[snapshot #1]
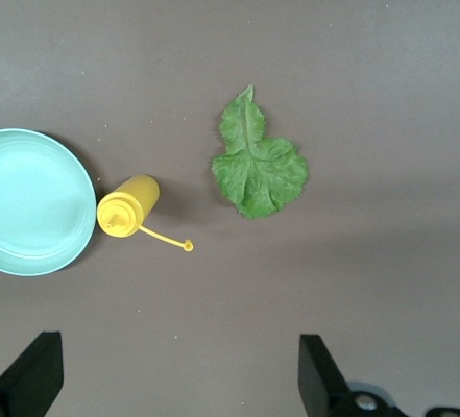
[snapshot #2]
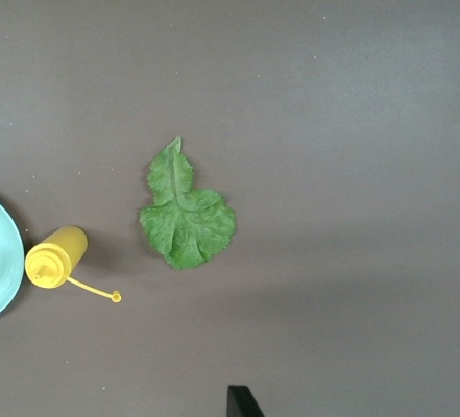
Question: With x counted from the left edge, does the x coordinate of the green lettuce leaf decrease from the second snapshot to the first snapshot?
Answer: no

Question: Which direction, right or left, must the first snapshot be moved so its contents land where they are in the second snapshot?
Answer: left

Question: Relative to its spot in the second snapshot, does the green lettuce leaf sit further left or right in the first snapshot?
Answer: right

